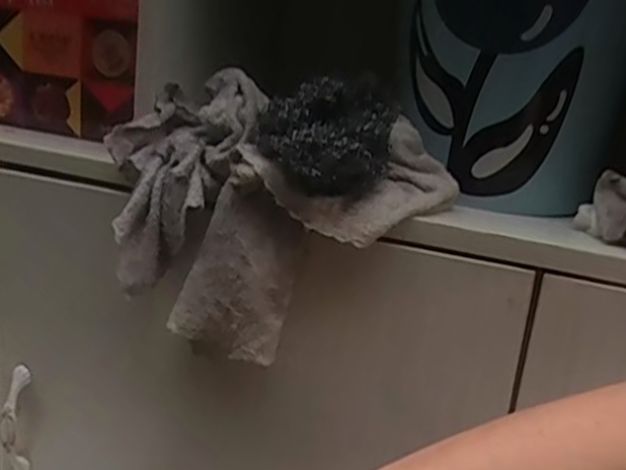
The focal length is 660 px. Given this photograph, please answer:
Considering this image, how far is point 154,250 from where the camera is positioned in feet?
1.767

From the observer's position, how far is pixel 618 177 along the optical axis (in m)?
0.489

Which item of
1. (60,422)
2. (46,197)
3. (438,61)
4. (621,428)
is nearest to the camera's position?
(621,428)

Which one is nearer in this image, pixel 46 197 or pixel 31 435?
pixel 46 197

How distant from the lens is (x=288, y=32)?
80.4cm

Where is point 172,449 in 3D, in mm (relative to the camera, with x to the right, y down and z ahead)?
(-135, 206, 633)

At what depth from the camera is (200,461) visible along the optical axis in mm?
627

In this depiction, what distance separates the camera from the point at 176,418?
623mm

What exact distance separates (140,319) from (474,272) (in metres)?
0.304

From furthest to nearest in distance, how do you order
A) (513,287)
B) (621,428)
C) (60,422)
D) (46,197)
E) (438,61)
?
1. (60,422)
2. (46,197)
3. (438,61)
4. (513,287)
5. (621,428)

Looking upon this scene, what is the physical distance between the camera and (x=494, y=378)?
499 millimetres

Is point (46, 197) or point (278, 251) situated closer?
point (278, 251)

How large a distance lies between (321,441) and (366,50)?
396 mm

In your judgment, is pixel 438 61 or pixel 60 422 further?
pixel 60 422

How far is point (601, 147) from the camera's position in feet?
2.186

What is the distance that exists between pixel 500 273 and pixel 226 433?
298mm

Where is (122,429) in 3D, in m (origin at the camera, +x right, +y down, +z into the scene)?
(-0.187, 0.191, 0.645)

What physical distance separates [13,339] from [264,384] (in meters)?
0.268

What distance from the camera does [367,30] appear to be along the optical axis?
0.672 metres

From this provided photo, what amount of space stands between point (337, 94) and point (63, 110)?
1.054 ft

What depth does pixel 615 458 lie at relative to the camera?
30.4 centimetres

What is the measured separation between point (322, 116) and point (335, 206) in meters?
0.066

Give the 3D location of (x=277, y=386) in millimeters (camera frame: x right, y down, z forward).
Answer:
(-30, 128, 558)
